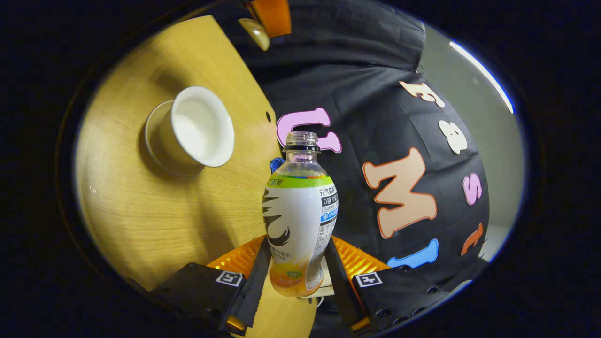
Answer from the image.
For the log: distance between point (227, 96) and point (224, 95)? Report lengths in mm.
13 mm
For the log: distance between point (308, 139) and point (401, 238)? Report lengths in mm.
788 mm
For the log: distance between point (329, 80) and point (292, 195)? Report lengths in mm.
1015 mm
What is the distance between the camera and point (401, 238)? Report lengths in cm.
56.7 cm
